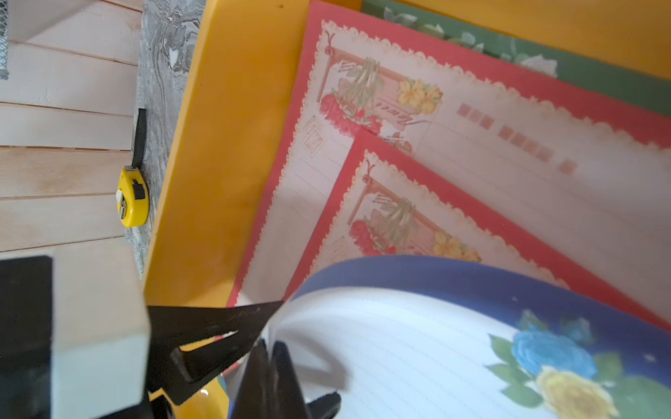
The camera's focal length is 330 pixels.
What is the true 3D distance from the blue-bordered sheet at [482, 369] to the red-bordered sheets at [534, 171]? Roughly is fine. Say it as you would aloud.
Six centimetres.
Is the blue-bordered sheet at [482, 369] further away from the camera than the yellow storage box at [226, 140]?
No.
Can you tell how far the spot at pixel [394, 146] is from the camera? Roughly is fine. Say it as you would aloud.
Fifteen centimetres.
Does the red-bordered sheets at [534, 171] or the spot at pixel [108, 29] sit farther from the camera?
The spot at pixel [108, 29].
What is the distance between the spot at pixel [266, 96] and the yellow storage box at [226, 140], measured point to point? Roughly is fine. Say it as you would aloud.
Three centimetres.
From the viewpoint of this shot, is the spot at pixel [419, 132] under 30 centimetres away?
Yes.
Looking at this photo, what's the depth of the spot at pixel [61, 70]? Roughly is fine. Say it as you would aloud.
Thirty-four centimetres.
